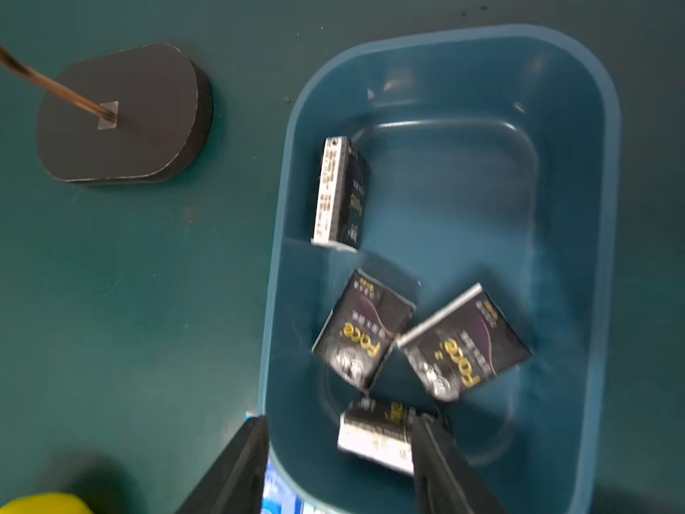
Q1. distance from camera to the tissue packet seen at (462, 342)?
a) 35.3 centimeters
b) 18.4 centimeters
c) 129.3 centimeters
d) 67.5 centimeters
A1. b) 18.4 centimeters

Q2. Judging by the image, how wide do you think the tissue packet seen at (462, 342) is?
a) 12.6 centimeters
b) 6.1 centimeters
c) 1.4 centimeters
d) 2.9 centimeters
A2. b) 6.1 centimeters

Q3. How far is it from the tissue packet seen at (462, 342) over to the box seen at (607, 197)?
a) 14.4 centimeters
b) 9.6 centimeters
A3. b) 9.6 centimeters

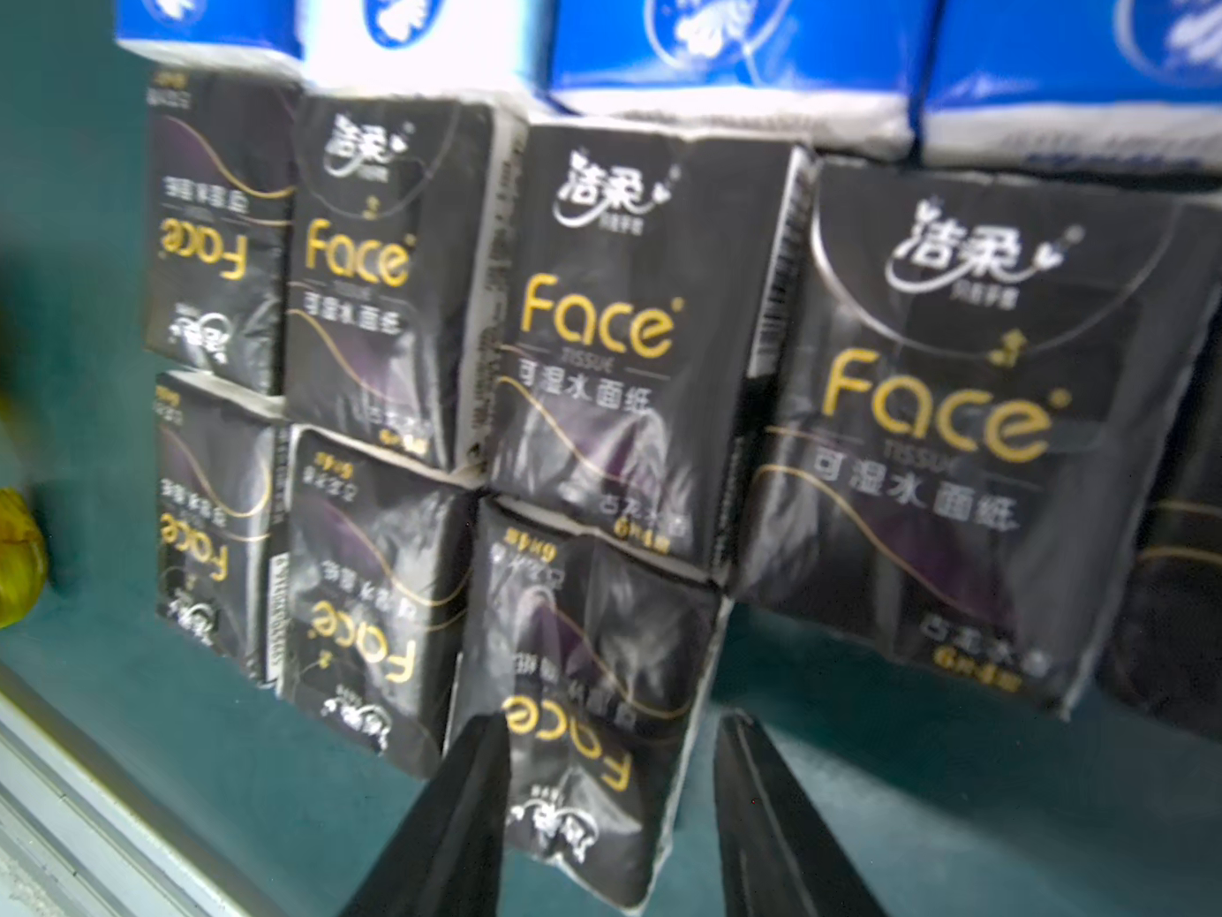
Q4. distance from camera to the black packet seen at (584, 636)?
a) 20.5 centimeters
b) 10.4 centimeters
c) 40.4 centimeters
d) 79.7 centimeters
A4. b) 10.4 centimeters

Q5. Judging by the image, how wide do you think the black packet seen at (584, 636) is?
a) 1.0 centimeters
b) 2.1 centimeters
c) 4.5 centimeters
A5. c) 4.5 centimeters

